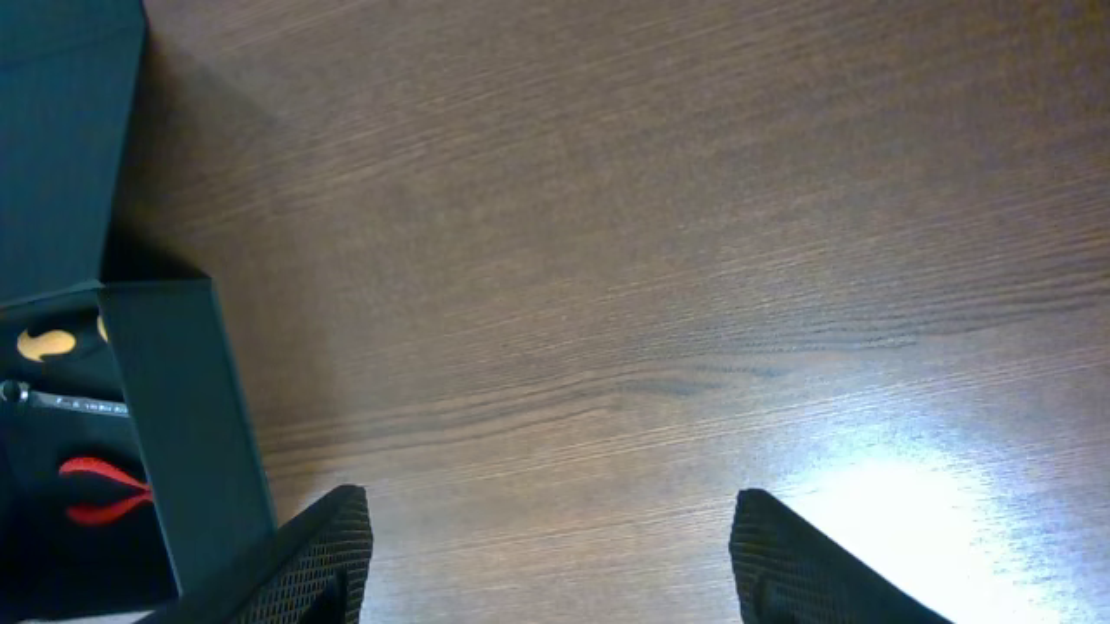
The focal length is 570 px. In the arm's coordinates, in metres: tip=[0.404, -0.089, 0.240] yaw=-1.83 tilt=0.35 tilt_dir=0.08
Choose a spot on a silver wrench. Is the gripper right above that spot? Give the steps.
Silver wrench: at (97, 408)
Going straight down, the gripper lands at: (601, 326)
Error right in the image ≈ -0.343 m
Error up in the image ≈ -0.062 m
Image right, in the arm's axes = (cos(yaw), sin(yaw)) = (cos(-1.83), sin(-1.83)) = (-0.256, -0.967)
Image up, in the arm's axes = (-sin(yaw), cos(yaw)) = (0.967, -0.256)
Move = error right × image right + error up × image up = -0.343 × (-0.256, -0.967) + (-0.062) × (0.967, -0.256) = (0.028, 0.348) m
Goal = tip + move = (0.404, -0.089) + (0.028, 0.348) = (0.432, 0.259) m
Distance to move = √(0.028² + 0.348²) = 0.349 m
Lined up (within 0.02 m)? 0.349 ≥ 0.02, so no
